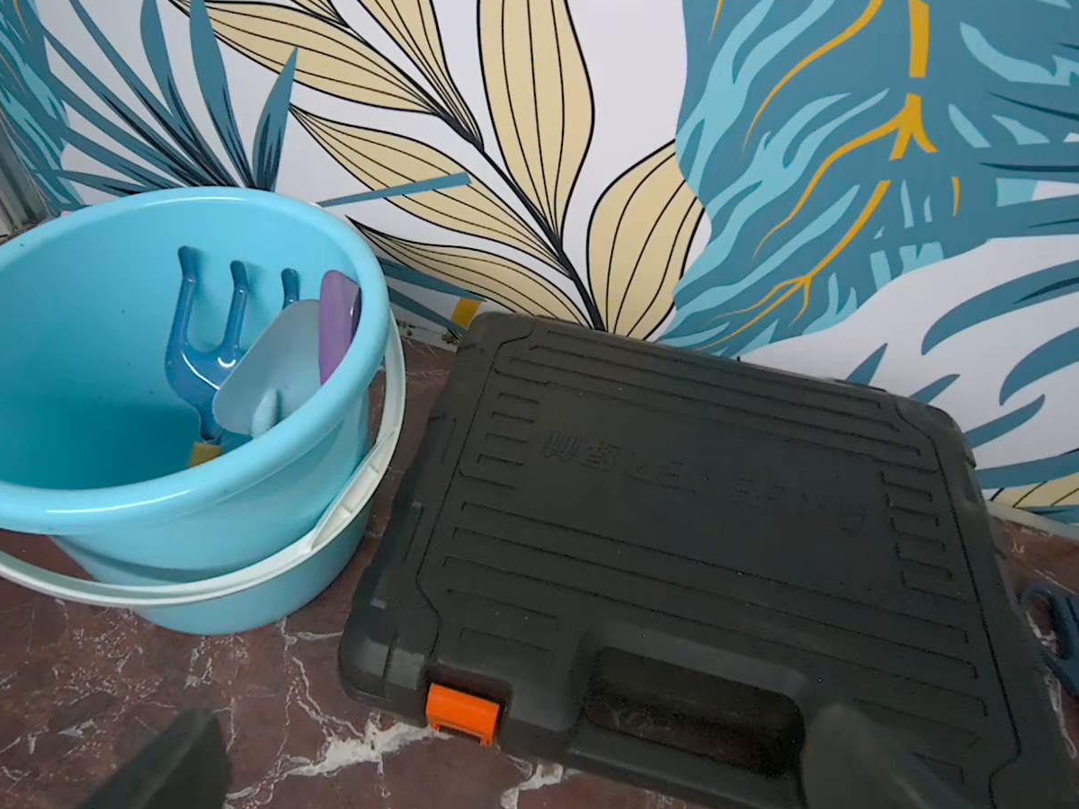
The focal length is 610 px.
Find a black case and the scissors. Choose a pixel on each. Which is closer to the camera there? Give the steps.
Black case: at (688, 545), depth: about 35.1 cm
Scissors: at (1078, 664), depth: about 38.9 cm
Compare the depths: 35.1 < 38.9
Closer to the camera: black case
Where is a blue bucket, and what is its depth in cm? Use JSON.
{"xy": [40, 429], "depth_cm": 33.6}
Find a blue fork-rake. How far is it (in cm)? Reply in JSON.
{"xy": [197, 368], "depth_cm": 38.0}
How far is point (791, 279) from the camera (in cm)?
44.6
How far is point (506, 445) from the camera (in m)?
0.392
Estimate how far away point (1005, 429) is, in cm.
46.5
